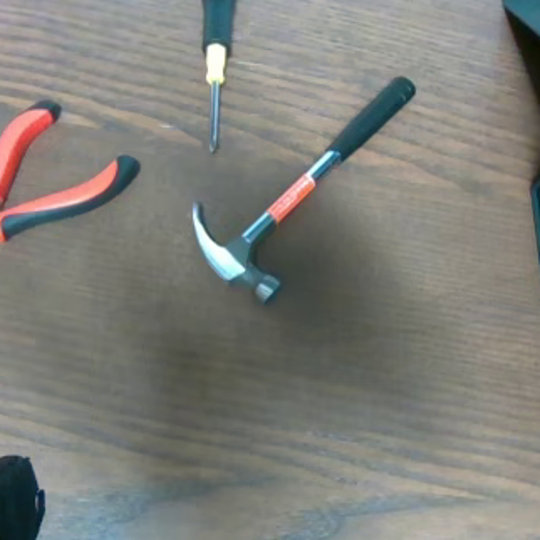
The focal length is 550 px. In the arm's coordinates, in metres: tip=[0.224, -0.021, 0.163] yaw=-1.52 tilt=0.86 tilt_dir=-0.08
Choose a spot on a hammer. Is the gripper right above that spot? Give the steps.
Hammer: at (230, 257)
Going straight down, the gripper lands at: (246, 510)
Gap right in the picture ≈ -0.016 m
Gap up in the picture ≈ 0.125 m
Picture right, in the arm's axes = (cos(yaw), sin(yaw)) = (cos(-1.52), sin(-1.52)) = (0.051, -0.999)
Picture up, in the arm's axes = (-sin(yaw), cos(yaw)) = (0.999, 0.051)
Move = gap right × picture right + gap up × picture up = -0.016 × (0.051, -0.999) + 0.125 × (0.999, 0.051) = (0.124, 0.022) m
Goal = tip + move = (0.224, -0.021) + (0.124, 0.022) = (0.348, 0.001) m
Distance to move = √(0.124² + 0.022²) = 0.126 m
Lined up (within 0.02 m)? 0.126 ≥ 0.02, so no
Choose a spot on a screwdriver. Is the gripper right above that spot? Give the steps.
Screwdriver: at (220, 54)
Going straight down, the gripper lands at: (246, 510)
Gap right in the picture ≈ -0.031 m
Gap up in the picture ≈ 0.263 m
Picture right, in the arm's axes = (cos(yaw), sin(yaw)) = (cos(-1.52), sin(-1.52)) = (0.051, -0.999)
Picture up, in the arm's axes = (-sin(yaw), cos(yaw)) = (0.999, 0.051)
Move = gap right × picture right + gap up × picture up = -0.031 × (0.051, -0.999) + 0.263 × (0.999, 0.051) = (0.261, 0.044) m
Goal = tip + move = (0.224, -0.021) + (0.261, 0.044) = (0.485, 0.023) m
Distance to move = √(0.261² + 0.044²) = 0.265 m
Lined up (within 0.02 m)? 0.265 ≥ 0.02, so no
